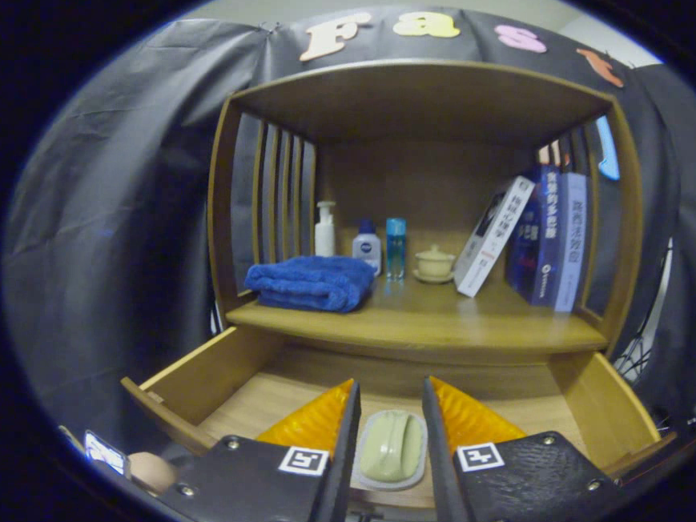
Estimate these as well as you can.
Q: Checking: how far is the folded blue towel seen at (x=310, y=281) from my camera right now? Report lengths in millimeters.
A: 358mm
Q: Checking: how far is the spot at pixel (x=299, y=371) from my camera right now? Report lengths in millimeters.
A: 393mm
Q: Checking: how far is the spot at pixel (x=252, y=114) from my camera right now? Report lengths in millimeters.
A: 375mm
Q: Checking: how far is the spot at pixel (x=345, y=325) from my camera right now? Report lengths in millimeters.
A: 317mm
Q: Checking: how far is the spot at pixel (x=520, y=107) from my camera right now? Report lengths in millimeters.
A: 280mm
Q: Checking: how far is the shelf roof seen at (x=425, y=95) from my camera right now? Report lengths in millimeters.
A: 318mm
